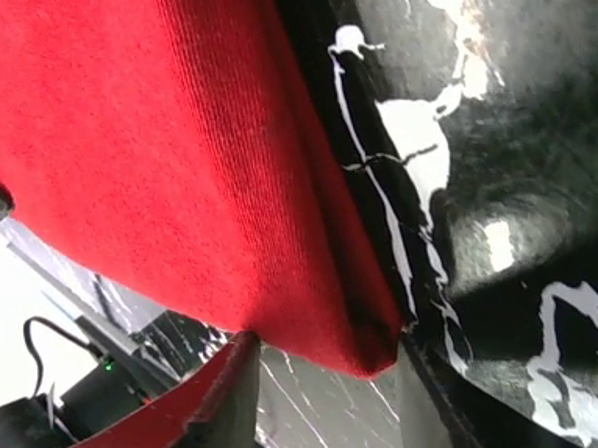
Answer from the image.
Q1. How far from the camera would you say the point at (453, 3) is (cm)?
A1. ~8.1 centimeters.

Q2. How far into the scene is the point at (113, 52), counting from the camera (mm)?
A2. ~130 millimeters.

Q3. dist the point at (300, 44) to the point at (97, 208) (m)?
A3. ~0.110 meters.

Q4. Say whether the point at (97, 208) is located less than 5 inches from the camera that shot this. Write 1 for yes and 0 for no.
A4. 0

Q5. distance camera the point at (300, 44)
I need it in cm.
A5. ~11.0 centimeters.

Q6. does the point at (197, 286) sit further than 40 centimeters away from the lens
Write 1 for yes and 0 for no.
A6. 0

